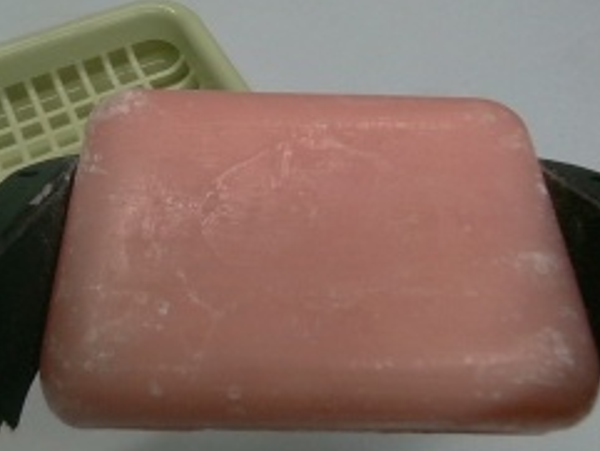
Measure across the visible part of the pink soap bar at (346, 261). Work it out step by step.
Physical span ~ 7.1 cm
Edge pixels: (62, 258), (570, 265)
Span in pixels = sqrt((570 - 62)**2 + (265 - 258)**2) = 508 px
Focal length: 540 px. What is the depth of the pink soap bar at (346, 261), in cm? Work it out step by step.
Distance = focal length * physical span / span in pixels = 540 * 7.1 / 508 = 7.5 cm
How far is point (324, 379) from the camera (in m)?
0.07
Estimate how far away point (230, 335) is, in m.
0.07
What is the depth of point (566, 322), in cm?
7.1
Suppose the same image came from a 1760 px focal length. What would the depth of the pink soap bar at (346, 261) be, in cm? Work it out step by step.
Distance = focal length * physical span / span in pixels = 1760 * 7.1 / 508 = 24.6 cm
